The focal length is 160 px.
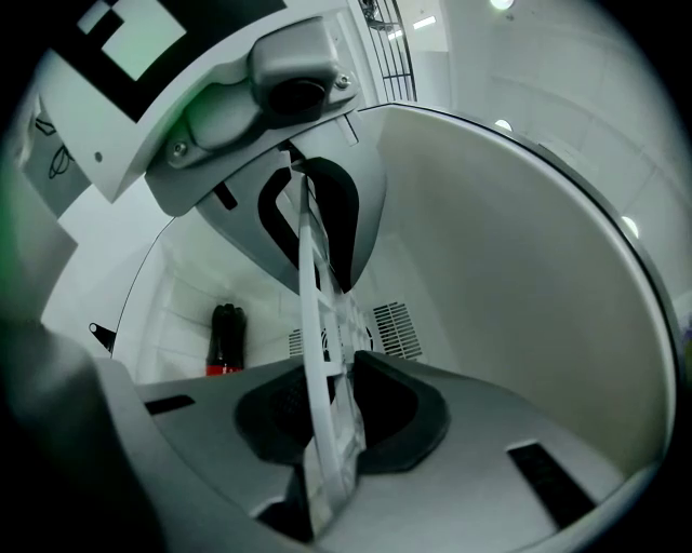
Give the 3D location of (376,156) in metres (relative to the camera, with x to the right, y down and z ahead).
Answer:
(0.016, -0.059, 0.073)

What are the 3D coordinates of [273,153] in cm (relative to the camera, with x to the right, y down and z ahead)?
(-3.2, -5.2, 6.0)

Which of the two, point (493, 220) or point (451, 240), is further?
point (451, 240)

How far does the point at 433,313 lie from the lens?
0.670 feet

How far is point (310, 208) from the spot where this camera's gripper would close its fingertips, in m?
0.099

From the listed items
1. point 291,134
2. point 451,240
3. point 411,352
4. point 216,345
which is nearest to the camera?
point 291,134

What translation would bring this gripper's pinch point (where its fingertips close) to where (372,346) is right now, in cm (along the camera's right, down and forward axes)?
(4.3, 5.0, 10.2)

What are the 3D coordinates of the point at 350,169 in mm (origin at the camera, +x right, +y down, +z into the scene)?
(2, -51, 74)

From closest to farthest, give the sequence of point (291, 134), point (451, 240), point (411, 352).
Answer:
point (291, 134)
point (451, 240)
point (411, 352)

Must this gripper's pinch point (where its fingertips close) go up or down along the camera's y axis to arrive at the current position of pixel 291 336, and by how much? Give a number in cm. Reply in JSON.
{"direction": "down", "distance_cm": 5.6}

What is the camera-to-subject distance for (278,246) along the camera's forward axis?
8.1 centimetres

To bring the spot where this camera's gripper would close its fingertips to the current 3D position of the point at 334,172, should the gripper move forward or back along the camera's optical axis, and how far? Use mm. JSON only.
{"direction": "back", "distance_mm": 31}

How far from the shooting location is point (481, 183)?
0.072 metres

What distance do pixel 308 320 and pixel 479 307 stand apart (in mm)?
132

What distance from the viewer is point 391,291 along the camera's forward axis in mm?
243

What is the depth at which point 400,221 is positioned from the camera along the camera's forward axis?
0.829 ft

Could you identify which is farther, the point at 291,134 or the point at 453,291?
the point at 453,291

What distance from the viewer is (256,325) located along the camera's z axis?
0.279m

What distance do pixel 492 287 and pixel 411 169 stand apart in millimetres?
135

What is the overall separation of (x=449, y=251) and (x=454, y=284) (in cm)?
3.5

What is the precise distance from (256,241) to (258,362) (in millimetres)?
265

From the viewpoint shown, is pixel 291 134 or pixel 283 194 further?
pixel 283 194

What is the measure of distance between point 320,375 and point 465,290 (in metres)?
0.138

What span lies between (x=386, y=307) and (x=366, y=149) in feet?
0.677

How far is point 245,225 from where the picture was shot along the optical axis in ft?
0.231

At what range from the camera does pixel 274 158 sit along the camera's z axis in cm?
6.1

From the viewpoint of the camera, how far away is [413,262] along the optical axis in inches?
9.77
